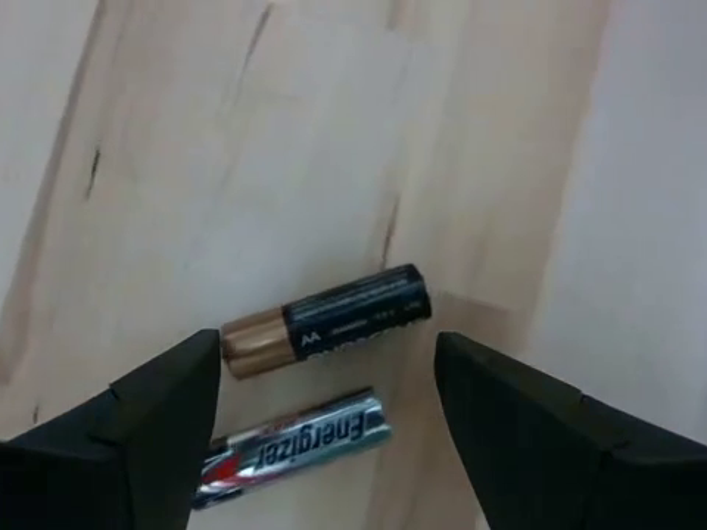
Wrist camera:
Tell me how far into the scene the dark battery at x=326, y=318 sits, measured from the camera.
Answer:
11.0 cm
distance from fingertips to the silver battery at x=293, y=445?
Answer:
2.4 cm
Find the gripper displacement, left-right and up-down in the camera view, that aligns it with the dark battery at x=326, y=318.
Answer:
0.1 cm to the left, then 0.7 cm up
